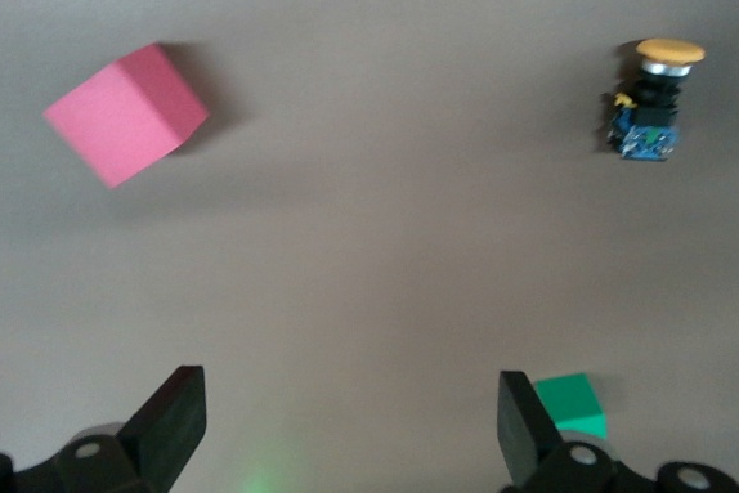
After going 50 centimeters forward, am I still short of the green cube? No
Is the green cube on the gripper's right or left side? Right
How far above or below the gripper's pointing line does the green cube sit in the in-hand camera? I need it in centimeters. Down by 14 centimeters
